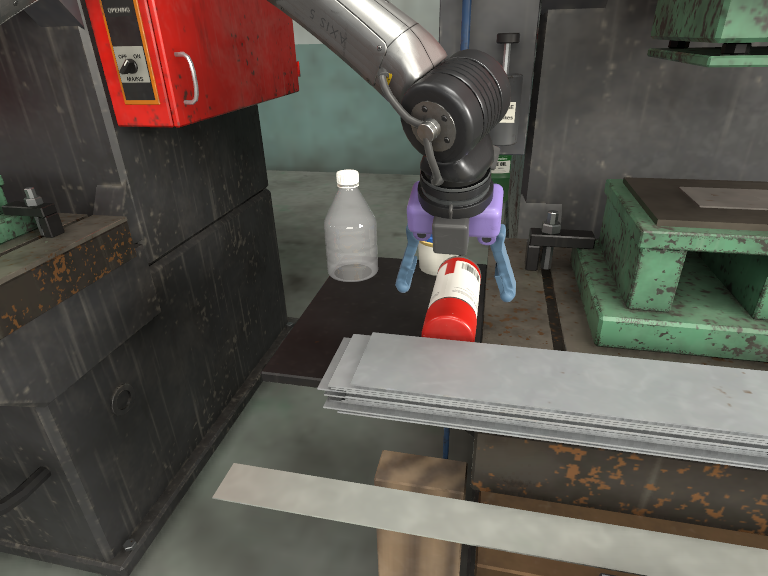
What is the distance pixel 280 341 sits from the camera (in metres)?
2.113

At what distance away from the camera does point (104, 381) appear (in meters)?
1.167

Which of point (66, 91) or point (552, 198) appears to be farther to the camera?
point (66, 91)

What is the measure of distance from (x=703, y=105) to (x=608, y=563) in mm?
789

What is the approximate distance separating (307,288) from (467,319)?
214.0cm

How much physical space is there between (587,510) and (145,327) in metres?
1.156

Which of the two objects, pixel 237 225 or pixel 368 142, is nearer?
pixel 237 225

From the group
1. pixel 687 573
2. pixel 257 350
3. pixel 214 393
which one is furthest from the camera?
pixel 257 350

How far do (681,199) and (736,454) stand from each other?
330 millimetres

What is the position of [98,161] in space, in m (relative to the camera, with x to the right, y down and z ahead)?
(-0.690, -0.306, 1.181)

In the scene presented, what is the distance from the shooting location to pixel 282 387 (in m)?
1.914

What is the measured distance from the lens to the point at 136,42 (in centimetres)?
104.1

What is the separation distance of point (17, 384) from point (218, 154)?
3.008 feet

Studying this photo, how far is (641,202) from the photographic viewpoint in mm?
639

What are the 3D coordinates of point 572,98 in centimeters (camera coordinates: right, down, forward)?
(34.8, -35.0, 90.2)

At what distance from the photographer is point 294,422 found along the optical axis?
1740 mm

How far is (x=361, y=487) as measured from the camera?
1.809ft

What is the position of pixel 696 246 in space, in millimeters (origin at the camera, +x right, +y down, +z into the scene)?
(356, -47, 557)

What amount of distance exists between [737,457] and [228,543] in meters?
1.274

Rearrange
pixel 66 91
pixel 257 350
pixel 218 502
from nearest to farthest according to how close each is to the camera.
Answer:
pixel 66 91 < pixel 218 502 < pixel 257 350

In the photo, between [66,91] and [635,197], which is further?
[66,91]

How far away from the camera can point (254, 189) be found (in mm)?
1845

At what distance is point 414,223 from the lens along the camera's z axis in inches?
18.29
